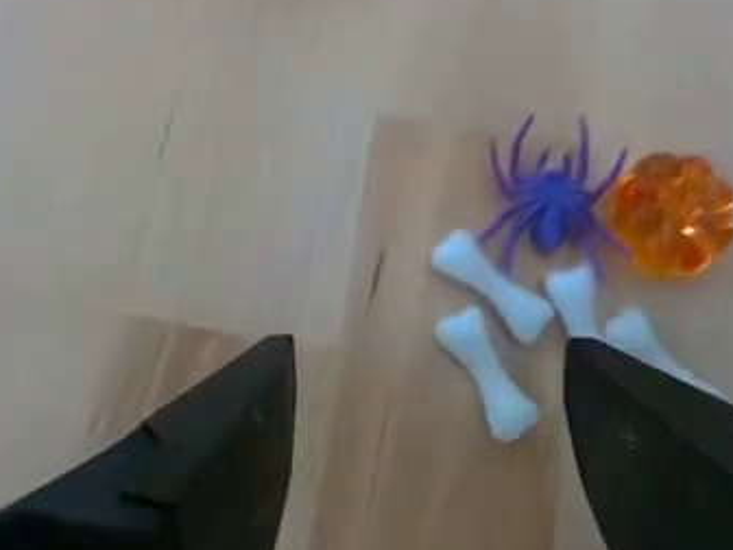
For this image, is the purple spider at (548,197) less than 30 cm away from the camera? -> Yes
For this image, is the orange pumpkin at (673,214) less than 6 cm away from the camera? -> No
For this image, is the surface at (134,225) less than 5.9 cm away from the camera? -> No
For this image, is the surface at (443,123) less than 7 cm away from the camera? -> No
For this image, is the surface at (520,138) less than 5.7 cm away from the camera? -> No
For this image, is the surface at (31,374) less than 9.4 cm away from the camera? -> No
